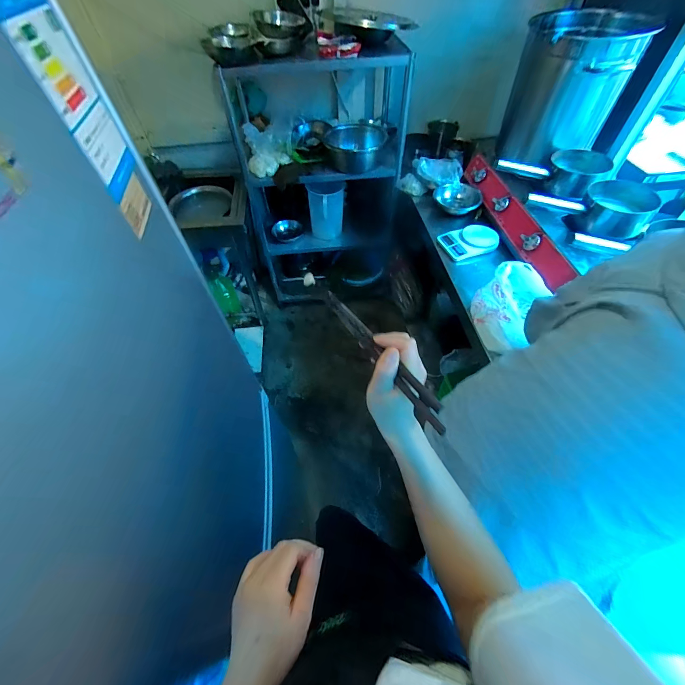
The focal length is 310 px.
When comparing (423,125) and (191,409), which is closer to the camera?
(191,409)

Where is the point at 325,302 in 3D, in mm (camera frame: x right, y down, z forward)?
(-102, -245, 1901)

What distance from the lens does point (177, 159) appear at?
5.171 ft

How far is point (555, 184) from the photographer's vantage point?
1070 mm

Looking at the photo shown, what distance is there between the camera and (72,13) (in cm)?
113.9

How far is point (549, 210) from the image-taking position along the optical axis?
1025 millimetres

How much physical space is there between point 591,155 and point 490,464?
1125 millimetres

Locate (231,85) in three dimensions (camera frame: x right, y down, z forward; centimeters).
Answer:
(-48.0, -111.0, 135.0)

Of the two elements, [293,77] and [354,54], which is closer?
[354,54]

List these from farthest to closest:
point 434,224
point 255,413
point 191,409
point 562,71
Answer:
point 434,224
point 562,71
point 255,413
point 191,409

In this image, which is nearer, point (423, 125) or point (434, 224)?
point (434, 224)

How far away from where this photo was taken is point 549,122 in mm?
1074

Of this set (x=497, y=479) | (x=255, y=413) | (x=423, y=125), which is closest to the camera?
(x=497, y=479)

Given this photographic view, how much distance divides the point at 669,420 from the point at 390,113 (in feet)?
5.403

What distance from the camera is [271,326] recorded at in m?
1.910

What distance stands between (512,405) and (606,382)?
0.117 m

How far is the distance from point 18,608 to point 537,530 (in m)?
0.707

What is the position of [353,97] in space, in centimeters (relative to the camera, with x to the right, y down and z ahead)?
(5.1, -115.5, 147.4)

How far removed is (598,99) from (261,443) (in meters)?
1.462

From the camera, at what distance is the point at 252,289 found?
172.7 centimetres

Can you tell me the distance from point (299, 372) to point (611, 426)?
1.510 metres

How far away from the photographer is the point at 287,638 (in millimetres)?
267

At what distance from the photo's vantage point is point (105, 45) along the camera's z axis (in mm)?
1293
